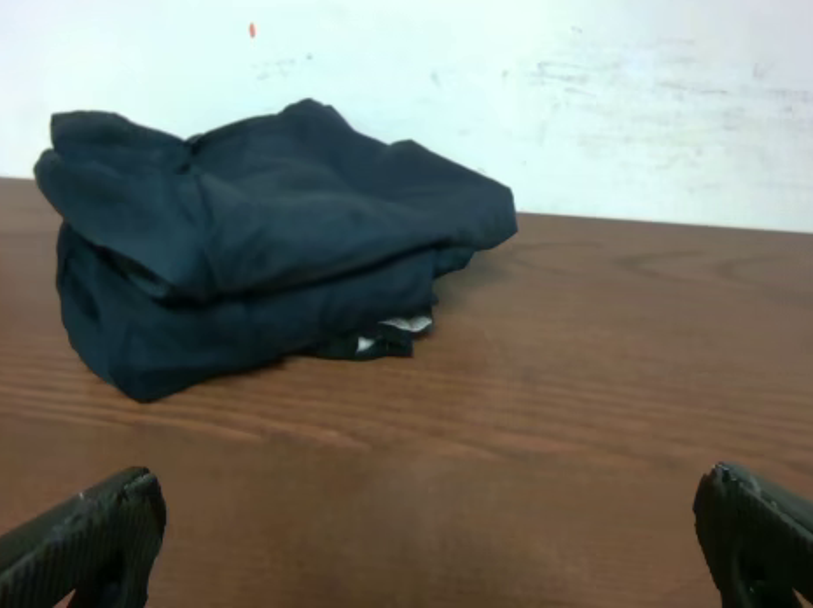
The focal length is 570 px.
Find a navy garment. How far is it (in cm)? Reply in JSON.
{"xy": [263, 234], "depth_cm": 29.4}
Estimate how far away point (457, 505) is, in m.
0.29
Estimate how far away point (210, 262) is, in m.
0.28
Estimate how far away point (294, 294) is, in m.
0.33
